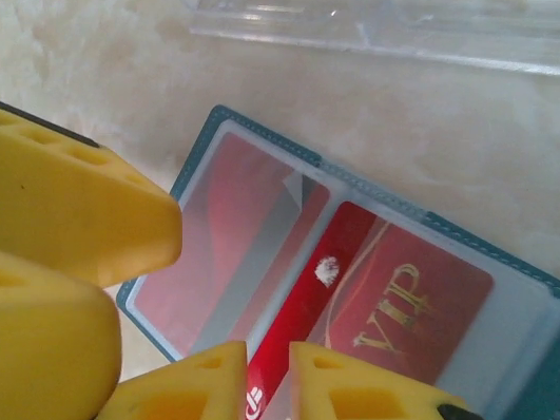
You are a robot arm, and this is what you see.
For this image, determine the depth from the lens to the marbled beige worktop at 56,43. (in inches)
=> Looks like 10.5 in.
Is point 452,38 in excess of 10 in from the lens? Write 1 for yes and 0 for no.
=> 0
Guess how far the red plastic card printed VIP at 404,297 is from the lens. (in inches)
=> Looks like 5.0 in.
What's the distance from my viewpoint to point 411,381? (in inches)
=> 2.9 in or so.
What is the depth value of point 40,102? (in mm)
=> Point 40,102 sits about 262 mm away.
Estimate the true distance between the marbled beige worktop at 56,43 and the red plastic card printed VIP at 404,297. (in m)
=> That's roughly 0.268 m.
